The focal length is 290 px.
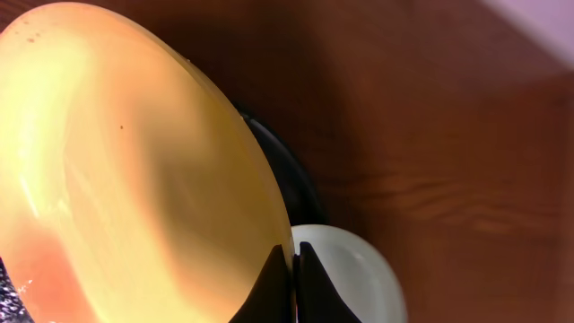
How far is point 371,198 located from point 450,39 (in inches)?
10.51

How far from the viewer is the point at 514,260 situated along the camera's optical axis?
0.465m

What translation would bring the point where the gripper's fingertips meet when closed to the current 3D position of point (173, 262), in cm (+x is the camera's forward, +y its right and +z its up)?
(1.3, -4.1, -0.3)

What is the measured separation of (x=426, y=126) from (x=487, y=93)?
150mm

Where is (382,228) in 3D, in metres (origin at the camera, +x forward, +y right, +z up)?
(0.347, 0.117, -0.081)

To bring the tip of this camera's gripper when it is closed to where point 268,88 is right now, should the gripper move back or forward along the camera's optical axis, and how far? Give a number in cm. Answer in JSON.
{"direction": "forward", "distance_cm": 19.5}

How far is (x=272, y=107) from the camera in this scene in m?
0.291

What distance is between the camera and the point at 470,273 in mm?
417

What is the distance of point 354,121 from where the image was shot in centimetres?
33.5

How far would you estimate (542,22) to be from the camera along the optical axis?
49.2 cm

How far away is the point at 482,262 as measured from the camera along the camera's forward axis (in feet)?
1.409

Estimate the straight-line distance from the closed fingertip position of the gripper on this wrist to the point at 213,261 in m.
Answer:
0.028

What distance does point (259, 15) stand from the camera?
0.946 ft

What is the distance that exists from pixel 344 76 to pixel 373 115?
2.29 inches

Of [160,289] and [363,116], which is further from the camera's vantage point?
[363,116]

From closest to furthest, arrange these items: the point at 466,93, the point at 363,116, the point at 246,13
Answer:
1. the point at 246,13
2. the point at 363,116
3. the point at 466,93

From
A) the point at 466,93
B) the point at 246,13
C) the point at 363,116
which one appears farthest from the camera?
the point at 466,93

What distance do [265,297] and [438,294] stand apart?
0.415m

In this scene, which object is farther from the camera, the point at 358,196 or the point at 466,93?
the point at 466,93

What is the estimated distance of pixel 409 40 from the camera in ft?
1.236

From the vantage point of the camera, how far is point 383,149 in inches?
13.85

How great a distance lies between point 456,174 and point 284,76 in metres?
0.288

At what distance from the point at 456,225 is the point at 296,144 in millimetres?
274

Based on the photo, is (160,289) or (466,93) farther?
(466,93)

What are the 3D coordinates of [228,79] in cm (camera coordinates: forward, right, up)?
(27.3, -5.3, 7.6)

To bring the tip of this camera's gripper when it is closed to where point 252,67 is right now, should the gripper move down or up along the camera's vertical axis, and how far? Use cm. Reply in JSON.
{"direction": "up", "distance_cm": 12.5}

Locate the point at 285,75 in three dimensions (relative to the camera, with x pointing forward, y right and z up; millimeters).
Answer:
(299, 1, 87)
